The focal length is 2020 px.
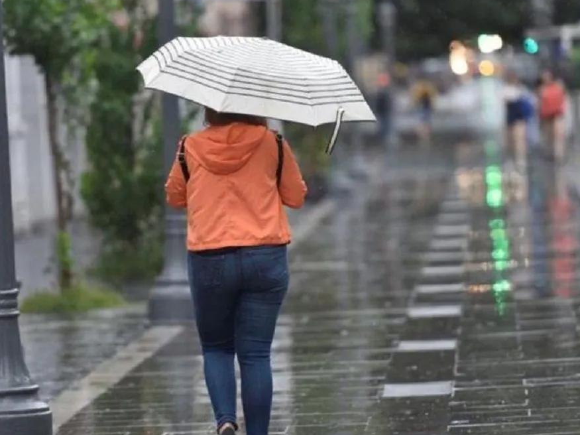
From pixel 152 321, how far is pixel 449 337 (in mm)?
2694

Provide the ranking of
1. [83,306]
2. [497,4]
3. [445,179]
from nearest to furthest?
1. [83,306]
2. [445,179]
3. [497,4]

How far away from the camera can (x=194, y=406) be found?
1052cm

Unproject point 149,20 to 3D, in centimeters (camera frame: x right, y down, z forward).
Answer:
(-124, -174, 1788)

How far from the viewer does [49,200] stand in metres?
29.5

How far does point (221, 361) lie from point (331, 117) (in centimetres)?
114

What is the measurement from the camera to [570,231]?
22.1 metres

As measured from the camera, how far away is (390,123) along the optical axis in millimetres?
57600

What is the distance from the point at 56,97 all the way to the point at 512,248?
5.39 m

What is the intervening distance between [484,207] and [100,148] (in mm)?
10274

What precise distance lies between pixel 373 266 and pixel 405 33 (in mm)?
61251

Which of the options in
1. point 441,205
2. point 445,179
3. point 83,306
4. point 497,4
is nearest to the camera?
point 83,306

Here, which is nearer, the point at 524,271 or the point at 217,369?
the point at 217,369

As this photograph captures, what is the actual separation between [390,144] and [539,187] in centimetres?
2222

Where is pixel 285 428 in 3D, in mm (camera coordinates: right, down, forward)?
(-22, 1004, 9617)

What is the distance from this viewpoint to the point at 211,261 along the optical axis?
26.9 ft

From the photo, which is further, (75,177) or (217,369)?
(75,177)

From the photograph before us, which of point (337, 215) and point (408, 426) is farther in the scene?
point (337, 215)

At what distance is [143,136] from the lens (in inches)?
719

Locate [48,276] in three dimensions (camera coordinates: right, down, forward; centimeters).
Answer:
(-232, 57, 1951)

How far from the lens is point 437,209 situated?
93.1 ft

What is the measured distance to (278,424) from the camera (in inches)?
384

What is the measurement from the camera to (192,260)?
8.30m
